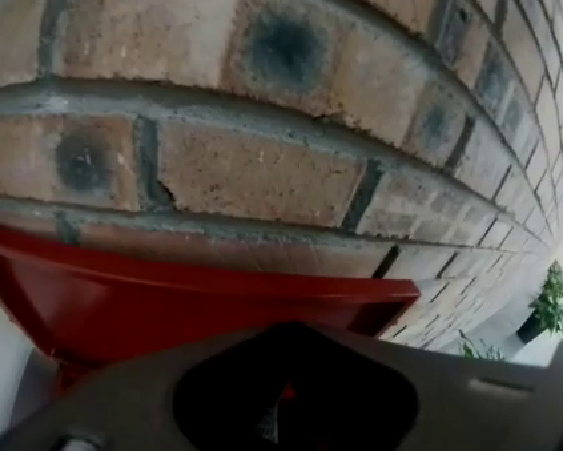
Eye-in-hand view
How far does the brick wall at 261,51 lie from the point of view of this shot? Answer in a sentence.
The brick wall at 261,51 lies at roughly 6.4 cm from the camera.

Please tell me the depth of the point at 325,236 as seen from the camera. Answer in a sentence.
The camera sees the point at 325,236 at a depth of 12.7 cm.

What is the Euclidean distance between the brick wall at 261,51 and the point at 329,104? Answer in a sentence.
distance from the brick wall at 261,51 to the point at 329,104 is roughly 3.7 cm

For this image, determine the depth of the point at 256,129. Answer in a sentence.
In camera coordinates, the point at 256,129 has a depth of 8.2 cm.

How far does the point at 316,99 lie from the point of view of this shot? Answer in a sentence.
From the lens, the point at 316,99 is about 7.9 cm away.

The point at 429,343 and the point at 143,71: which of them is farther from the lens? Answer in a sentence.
Between the point at 429,343 and the point at 143,71, the greater distance from the camera belongs to the point at 429,343.

